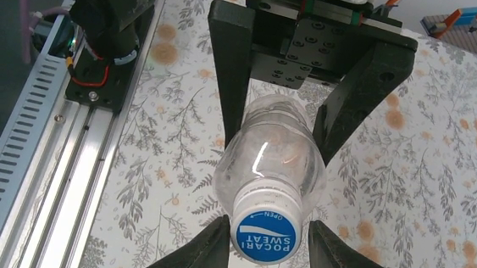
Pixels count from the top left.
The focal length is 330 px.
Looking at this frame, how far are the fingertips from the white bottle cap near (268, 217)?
17mm
